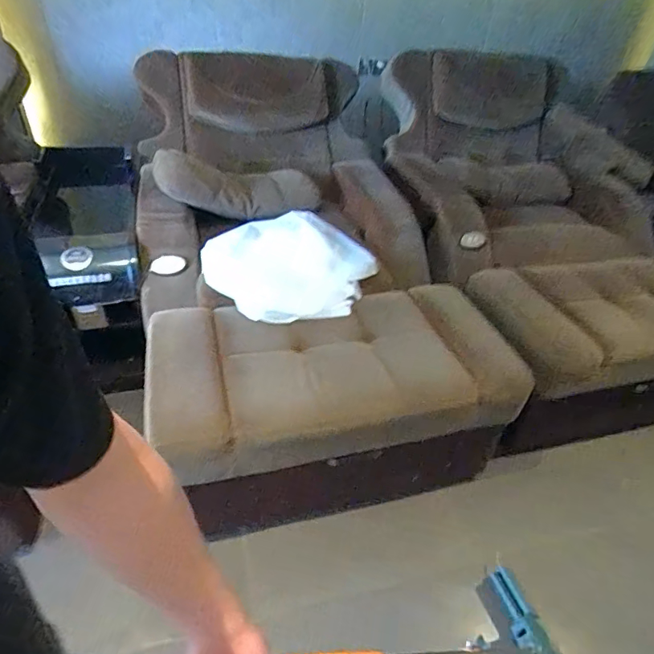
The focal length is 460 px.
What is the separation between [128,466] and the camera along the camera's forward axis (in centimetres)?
36.9

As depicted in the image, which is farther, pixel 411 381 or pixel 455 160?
pixel 455 160

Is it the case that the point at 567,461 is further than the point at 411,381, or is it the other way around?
the point at 567,461

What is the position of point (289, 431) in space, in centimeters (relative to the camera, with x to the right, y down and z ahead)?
(-8.1, 22.4, 98.8)

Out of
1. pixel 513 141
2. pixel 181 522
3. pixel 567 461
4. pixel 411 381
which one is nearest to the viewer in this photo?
pixel 181 522

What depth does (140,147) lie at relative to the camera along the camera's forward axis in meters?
1.71

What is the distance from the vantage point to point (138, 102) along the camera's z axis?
186.6 cm

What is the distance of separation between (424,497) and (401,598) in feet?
1.06

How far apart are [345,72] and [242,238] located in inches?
37.76

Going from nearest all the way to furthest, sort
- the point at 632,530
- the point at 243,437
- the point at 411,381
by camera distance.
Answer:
the point at 243,437 → the point at 411,381 → the point at 632,530

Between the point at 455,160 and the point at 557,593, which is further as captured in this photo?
the point at 455,160

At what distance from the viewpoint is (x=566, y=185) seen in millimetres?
2039

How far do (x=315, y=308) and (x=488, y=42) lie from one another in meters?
1.62

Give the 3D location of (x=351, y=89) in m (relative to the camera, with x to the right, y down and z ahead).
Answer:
(0.102, -0.992, 1.914)

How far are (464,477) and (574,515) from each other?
313mm

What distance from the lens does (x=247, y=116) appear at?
180.1cm

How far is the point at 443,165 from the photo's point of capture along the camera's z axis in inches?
80.27

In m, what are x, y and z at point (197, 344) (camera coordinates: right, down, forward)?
(-0.327, 0.044, 1.154)

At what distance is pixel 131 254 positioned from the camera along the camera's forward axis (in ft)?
4.41

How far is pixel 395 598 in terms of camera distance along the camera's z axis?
1.17 meters

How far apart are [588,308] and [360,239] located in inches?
31.09

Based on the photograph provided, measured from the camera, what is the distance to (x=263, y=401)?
1.03m

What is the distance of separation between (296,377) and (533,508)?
0.84 meters
